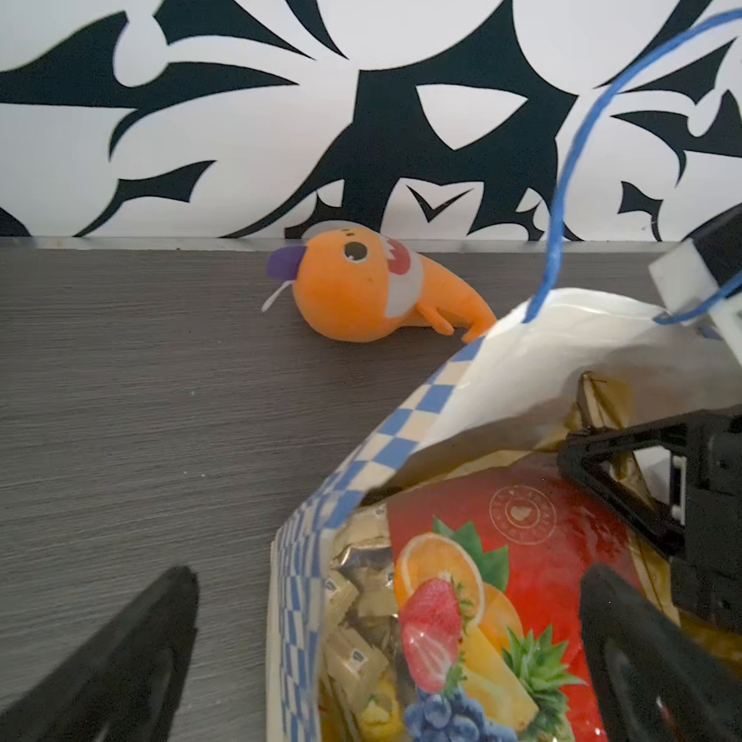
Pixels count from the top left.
Give the along-axis distance from the fingertip plane to the orange plush toy.
a: 20 centimetres
b: 29 centimetres
b
State whether the orange plush toy appears left or right of the gripper.
a: right
b: left
b
